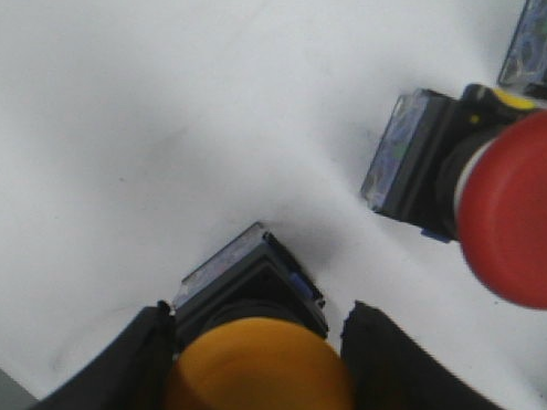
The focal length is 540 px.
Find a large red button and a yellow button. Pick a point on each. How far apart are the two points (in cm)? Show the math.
Large red button: at (536, 209), depth ~ 9.8 cm
Yellow button: at (258, 399), depth ~ 10.5 cm
Difference in the image plane ~ 6.2 cm
Depth difference = 10.5 - 9.8 = 0.7 cm
Straight-line distance = sqrt(difference in the image plane**2 + depth difference**2) = sqrt(6.2**2 + 0.7**2) = 6.2 cm
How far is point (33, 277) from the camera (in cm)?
17.2
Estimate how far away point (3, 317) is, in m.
0.175
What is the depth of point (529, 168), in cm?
9.6
